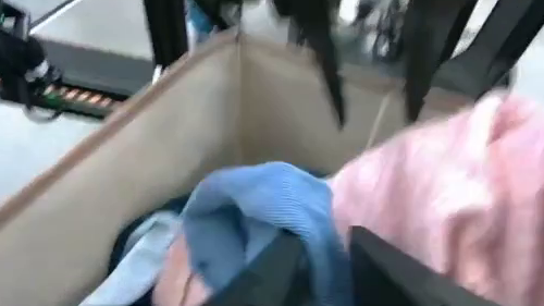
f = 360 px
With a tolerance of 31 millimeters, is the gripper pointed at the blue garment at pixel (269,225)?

Yep

